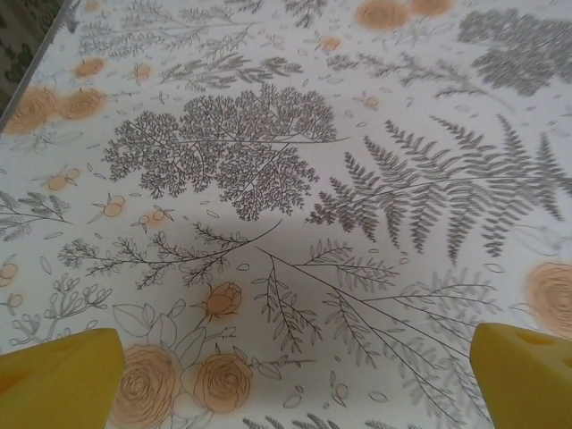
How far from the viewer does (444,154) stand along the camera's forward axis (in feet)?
0.709

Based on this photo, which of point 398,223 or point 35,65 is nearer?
point 398,223

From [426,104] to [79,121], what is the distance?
24.6 centimetres

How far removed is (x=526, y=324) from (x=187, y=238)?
184mm

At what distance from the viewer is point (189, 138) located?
23.5cm

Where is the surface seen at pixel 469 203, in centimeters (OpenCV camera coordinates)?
(10.5, -0.7, 20.0)

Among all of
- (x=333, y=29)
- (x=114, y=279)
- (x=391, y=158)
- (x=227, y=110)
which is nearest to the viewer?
(x=114, y=279)

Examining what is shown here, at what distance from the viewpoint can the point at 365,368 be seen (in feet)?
0.545

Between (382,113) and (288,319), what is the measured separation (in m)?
0.147

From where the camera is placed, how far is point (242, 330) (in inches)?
7.01

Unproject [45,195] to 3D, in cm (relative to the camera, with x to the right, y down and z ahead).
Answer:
(-15.8, -1.3, 22.3)

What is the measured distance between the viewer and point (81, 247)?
8.07 inches

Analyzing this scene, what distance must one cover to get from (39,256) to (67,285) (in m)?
0.028

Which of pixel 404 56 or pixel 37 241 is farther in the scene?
pixel 404 56

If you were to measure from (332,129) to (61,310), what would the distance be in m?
0.193

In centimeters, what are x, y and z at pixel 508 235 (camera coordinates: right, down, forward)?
(12.1, 1.1, 19.0)

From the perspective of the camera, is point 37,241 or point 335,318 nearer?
point 335,318

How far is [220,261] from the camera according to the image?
195 mm

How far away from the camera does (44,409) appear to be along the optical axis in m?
0.065

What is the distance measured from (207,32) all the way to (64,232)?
19.0 centimetres

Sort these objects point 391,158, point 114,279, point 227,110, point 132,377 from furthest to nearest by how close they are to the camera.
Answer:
point 227,110
point 391,158
point 114,279
point 132,377

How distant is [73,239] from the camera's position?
8.18 inches

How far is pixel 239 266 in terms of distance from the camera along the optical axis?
7.60 inches
